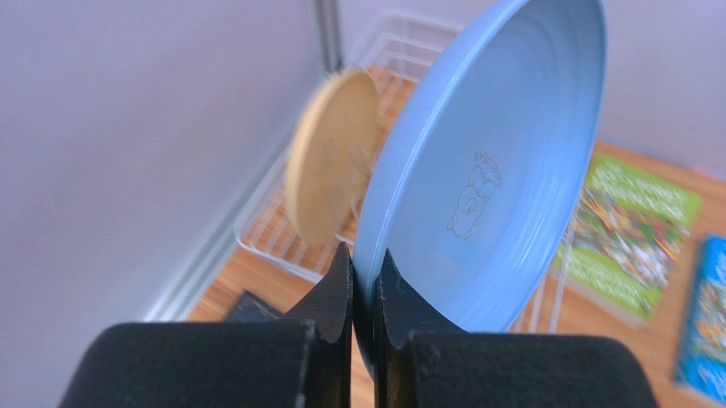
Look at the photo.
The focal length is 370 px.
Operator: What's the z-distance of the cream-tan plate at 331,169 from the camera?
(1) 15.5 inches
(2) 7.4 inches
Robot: 1
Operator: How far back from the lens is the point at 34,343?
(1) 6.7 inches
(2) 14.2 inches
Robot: 2
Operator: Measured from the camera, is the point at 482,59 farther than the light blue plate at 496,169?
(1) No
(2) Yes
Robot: 1
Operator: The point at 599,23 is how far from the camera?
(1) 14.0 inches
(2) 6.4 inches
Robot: 2
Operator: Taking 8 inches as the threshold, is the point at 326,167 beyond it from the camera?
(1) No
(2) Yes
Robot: 2
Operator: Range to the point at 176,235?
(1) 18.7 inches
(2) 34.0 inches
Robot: 1
